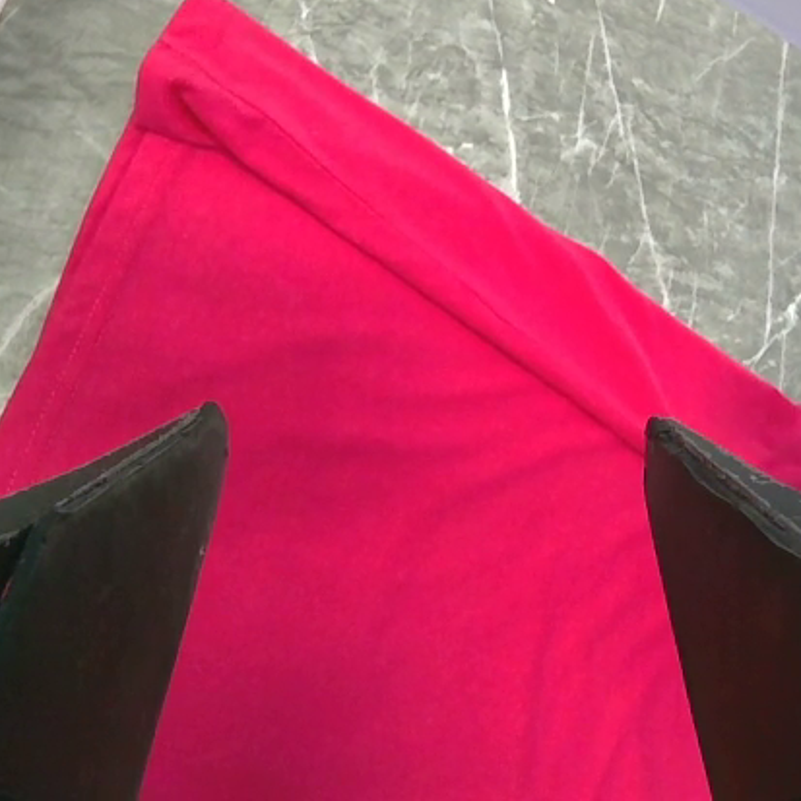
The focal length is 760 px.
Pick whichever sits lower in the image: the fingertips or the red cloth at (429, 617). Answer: The red cloth at (429, 617) is lower in the image.
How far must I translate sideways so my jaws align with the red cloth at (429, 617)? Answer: 1.0 cm left, roughly.
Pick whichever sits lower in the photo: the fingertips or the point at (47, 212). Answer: The fingertips are lower in the photo.
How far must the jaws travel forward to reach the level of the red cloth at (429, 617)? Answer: 4.3 cm ahead.
